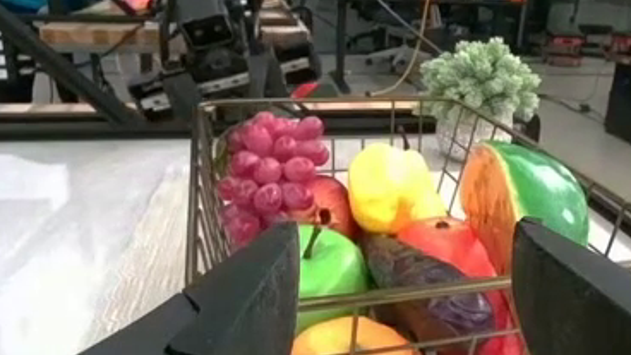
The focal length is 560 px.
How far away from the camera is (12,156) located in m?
0.659

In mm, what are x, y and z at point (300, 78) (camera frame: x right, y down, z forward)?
(-14, -104, 582)

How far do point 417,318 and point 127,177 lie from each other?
1.386 feet

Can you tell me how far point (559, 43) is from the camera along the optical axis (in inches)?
179.17

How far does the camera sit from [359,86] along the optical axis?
395.1 centimetres

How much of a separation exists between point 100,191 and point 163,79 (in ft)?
0.424

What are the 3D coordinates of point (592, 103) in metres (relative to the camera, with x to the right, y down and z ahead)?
(1.980, -0.528, 3.800)

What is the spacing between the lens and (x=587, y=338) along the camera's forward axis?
0.076 meters

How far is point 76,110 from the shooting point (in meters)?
0.775

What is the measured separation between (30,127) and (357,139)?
15.95 inches

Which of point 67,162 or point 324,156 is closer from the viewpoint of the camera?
point 324,156

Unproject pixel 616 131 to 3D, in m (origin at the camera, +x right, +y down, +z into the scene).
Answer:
(1.879, -0.289, 3.308)

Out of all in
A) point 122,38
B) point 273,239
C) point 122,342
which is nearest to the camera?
point 122,342

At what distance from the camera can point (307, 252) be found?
323 millimetres

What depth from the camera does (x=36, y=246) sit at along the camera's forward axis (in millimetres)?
476

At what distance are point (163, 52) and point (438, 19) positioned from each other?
155.20 inches

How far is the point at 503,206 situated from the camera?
11.53 inches

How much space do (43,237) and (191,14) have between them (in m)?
0.230

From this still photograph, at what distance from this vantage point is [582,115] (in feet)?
12.255

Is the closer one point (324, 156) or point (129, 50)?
point (324, 156)

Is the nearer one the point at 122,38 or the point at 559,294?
the point at 559,294

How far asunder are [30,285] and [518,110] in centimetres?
49.4

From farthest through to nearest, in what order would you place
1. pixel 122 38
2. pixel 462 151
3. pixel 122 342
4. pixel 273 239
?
pixel 122 38 → pixel 462 151 → pixel 273 239 → pixel 122 342
